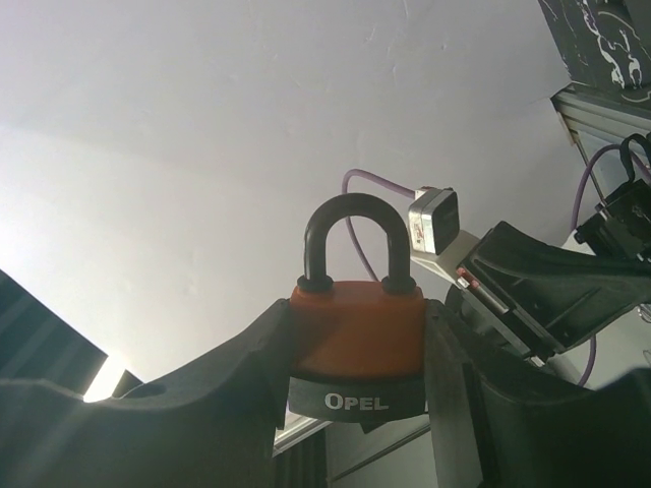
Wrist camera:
Q1. Need depth of the point at x=648, y=269 from the camera. [cm] Just the number.
A1. 26.8

Q2. How long would a straight line from the point at x=267, y=128 to the point at x=648, y=269 be (cm)? Just the number.
A2. 56.6

Q3. Out of the point at x=102, y=245 and the point at x=584, y=233, which one is the farther away?
A3. point at x=102, y=245

Q4. What is the distance between the point at x=188, y=201 and the point at x=638, y=114, measured point to point (cm)? Just the number.
A4. 66.4

Q5. The point at x=188, y=201 — depth (cm)? Just the number.
A5. 75.4

Q6. depth of the point at x=607, y=38
[cm] Just the number.
A6. 47.6

Q7. From the camera's viewpoint, is the point at x=638, y=114 closer in than the point at x=267, y=128? Answer yes or no.
A7. yes

